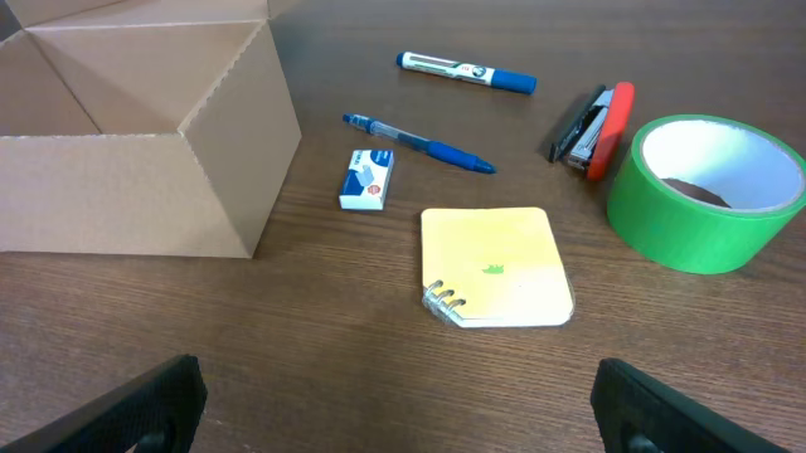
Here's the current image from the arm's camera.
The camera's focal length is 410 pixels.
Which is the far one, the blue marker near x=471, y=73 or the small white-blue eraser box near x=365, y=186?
the blue marker
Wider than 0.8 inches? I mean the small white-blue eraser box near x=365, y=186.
yes
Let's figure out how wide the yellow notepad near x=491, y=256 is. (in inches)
roughly 3.2 inches
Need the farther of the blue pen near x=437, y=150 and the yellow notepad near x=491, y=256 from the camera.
the blue pen
